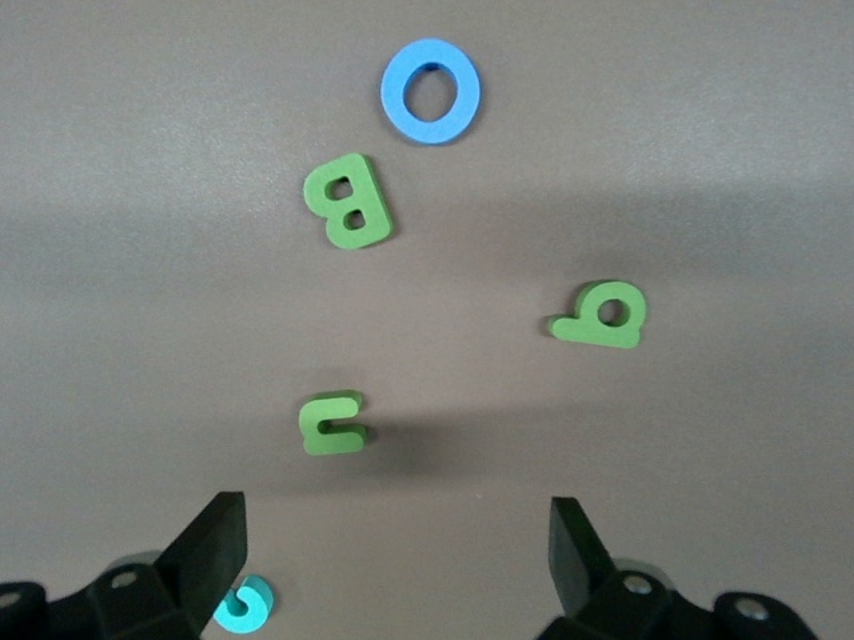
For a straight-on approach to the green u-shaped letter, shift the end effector 2.9 cm to the left and 2.0 cm up.
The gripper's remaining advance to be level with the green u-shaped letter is 4.6 cm.
